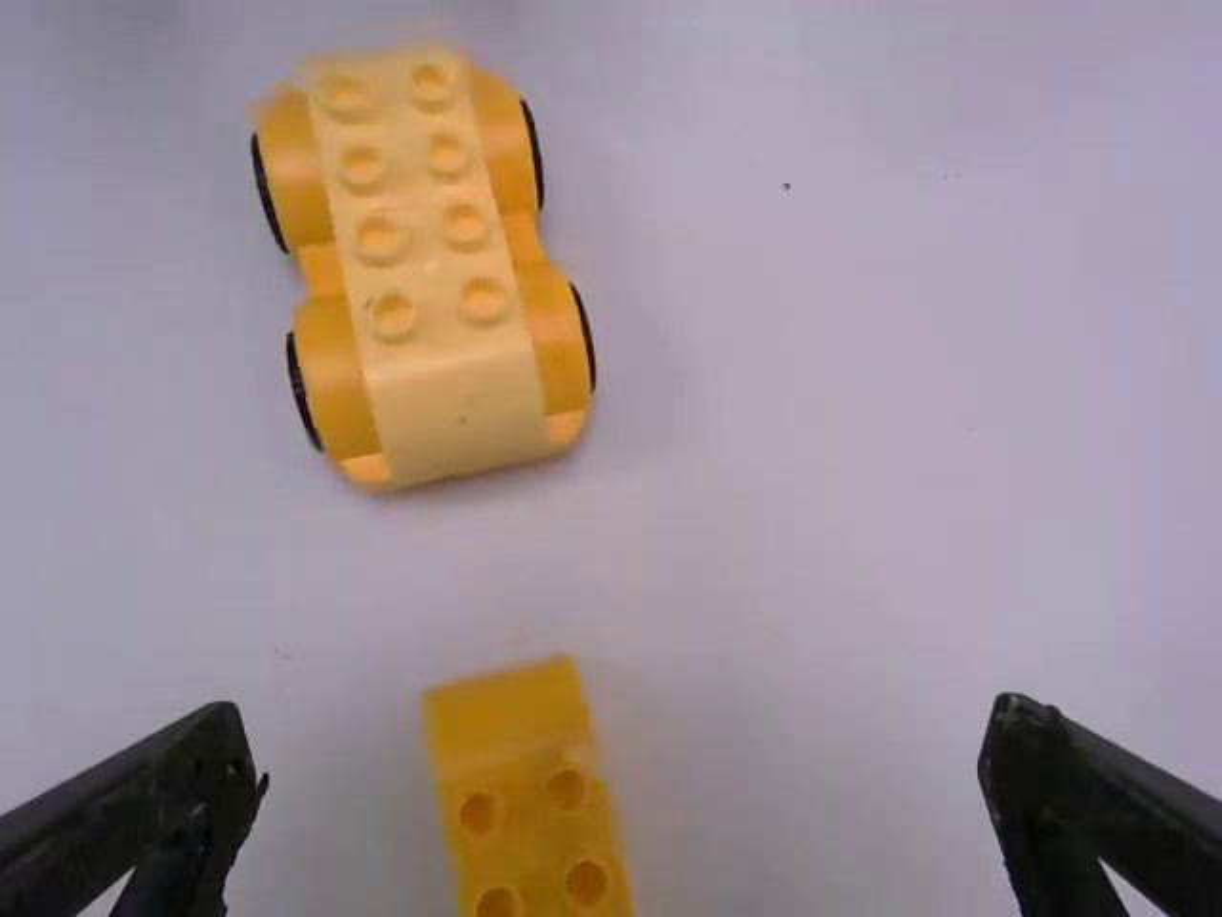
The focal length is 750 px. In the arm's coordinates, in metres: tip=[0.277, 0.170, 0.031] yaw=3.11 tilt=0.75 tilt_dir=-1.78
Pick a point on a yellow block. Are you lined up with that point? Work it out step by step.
Yellow block: at (526, 791)
Where the gripper would land, going straight down: (578, 723)
Gap right in the image ≈ -0.010 m
Gap up in the image ≈ -0.011 m
Image right, in the arm's axes = (cos(yaw), sin(yaw)) = (cos(3.11), sin(3.11)) = (-1.000, 0.032)
Image up, in the arm's axes = (-sin(yaw), cos(yaw)) = (-0.032, -1.000)
Move = gap right × image right + gap up × image up = -0.010 × (-1.000, 0.032) + (-0.011) × (-0.032, -1.000) = (0.010, 0.011) m
New position = tip + move = (0.277, 0.170) + (0.010, 0.011) = (0.287, 0.181) m
Distance to move = √(0.010² + 0.011²) = 0.015 m
Lined up (within 0.02 m)? 0.015 < 0.02, so yes
